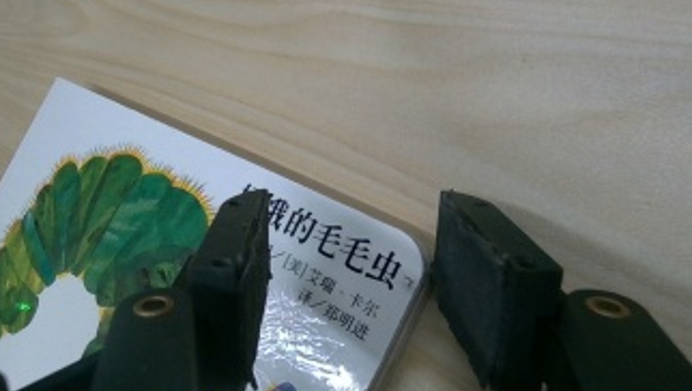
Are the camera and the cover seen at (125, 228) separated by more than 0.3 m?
no

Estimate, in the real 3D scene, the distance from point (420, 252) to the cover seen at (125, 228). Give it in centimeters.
around 10 cm

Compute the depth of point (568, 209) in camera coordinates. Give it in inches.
around 4 in

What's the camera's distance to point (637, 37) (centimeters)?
around 11 cm

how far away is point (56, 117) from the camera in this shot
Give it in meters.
around 0.19 m

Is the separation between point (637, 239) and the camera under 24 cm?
yes

